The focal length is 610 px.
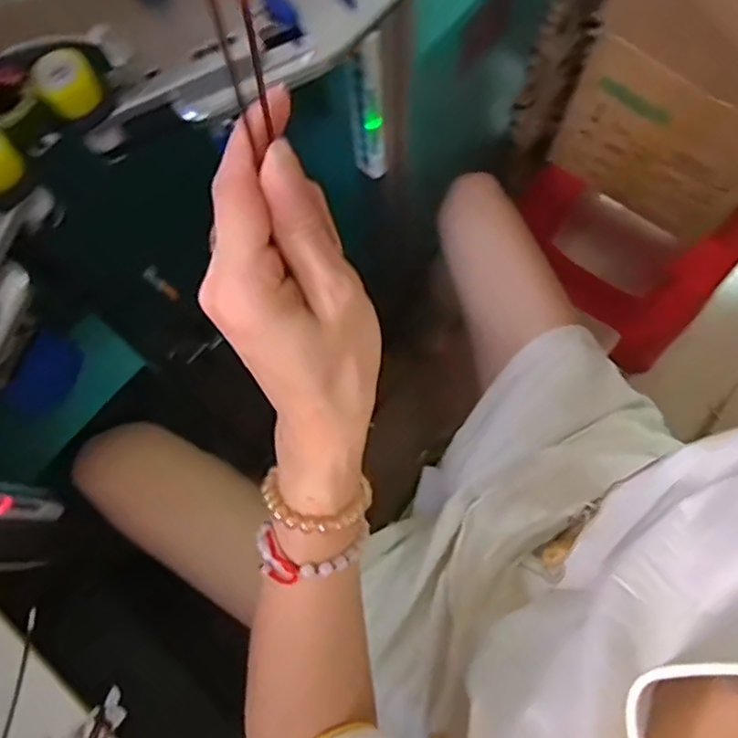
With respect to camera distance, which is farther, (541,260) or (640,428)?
(541,260)

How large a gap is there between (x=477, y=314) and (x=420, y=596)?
31.5 centimetres

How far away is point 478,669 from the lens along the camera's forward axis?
14.41 inches

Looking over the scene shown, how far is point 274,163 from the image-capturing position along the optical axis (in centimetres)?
22.3

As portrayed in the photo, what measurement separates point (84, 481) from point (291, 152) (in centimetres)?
42.2

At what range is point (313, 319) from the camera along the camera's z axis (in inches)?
9.54

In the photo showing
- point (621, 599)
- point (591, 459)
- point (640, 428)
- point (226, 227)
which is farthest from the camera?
point (640, 428)

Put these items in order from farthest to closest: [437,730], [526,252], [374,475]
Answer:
[374,475]
[526,252]
[437,730]

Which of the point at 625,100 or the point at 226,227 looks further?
the point at 625,100

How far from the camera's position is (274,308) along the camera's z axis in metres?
0.232

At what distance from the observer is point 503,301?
665 millimetres

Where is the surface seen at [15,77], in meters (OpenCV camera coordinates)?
(-0.227, -0.188, 0.392)

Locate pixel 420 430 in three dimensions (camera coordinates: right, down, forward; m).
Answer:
(0.102, 0.122, 1.208)

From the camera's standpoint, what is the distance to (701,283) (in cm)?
94.1

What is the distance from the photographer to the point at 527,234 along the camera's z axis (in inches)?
27.40

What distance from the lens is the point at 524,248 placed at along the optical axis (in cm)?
67.9

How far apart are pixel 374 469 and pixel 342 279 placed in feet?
3.248

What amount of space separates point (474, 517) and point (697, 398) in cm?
100.0

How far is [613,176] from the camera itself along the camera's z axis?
0.726 metres

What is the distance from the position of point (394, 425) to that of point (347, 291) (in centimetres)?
98.3

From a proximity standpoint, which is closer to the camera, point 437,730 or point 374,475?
point 437,730

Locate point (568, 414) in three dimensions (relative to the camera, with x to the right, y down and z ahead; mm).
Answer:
(196, 44, 597)

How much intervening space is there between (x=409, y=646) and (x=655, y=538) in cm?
27.0
